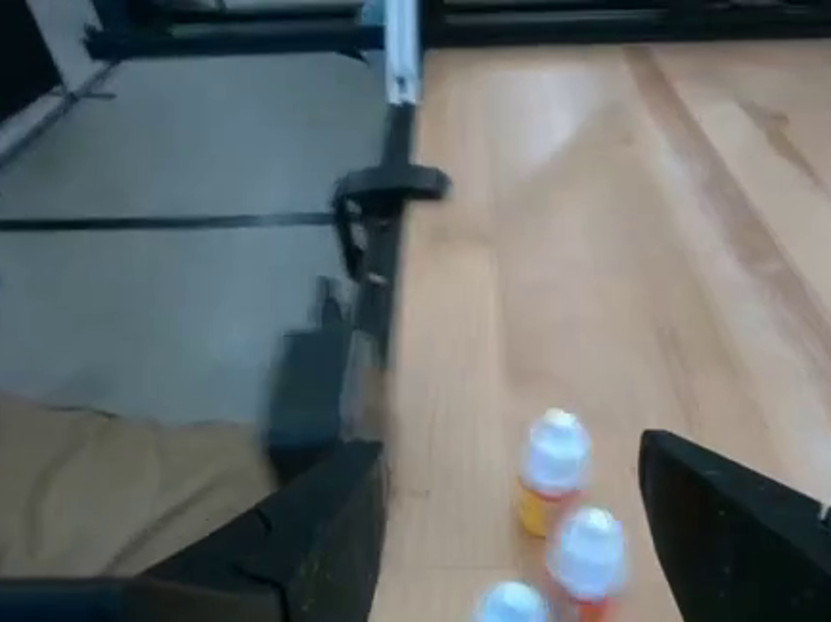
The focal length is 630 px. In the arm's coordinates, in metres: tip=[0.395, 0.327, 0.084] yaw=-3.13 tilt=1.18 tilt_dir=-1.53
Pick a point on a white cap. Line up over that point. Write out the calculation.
White cap: pixel (588, 563)
Where the gripper would land: (521, 570)
Offset right in the image ~ 0.017 m
Offset up in the image ~ 0.006 m
Image right, in the arm's axes = (cos(yaw), sin(yaw)) = (cos(-3.13), sin(-3.13)) = (-1.000, -0.012)
Image up, in the arm's axes = (-sin(yaw), cos(yaw)) = (0.012, -1.000)
Move = offset right * image right + offset up * image up = 0.017 * (-1.000, -0.012) + 0.006 * (0.012, -1.000) = (-0.017, -0.006) m
New position = tip + move = (0.395, 0.327) + (-0.017, -0.006) = (0.378, 0.321) m
Distance to move = sqrt((-0.017)**2 + (-0.006)**2) = 0.018 m
Lined up to begin with (within 0.02 m)? 0.018 < 0.02, so yes
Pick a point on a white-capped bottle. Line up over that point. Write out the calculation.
White-capped bottle: pixel (554, 477)
Where the gripper would land: (521, 570)
Offset right in the image ~ 0.011 m
Offset up in the image ~ 0.035 m
Image right, in the arm's axes = (cos(yaw), sin(yaw)) = (cos(-3.13), sin(-3.13)) = (-1.000, -0.012)
Image up, in the arm's axes = (-sin(yaw), cos(yaw)) = (0.012, -1.000)
Move = offset right * image right + offset up * image up = 0.011 * (-1.000, -0.012) + 0.035 * (0.012, -1.000) = (-0.011, -0.035) m
New position = tip + move = (0.395, 0.327) + (-0.011, -0.035) = (0.384, 0.292) m
Distance to move = sqrt((-0.011)**2 + (-0.035)**2) = 0.037 m
Lined up to begin with (within 0.02 m)? 0.037 >= 0.02, so no
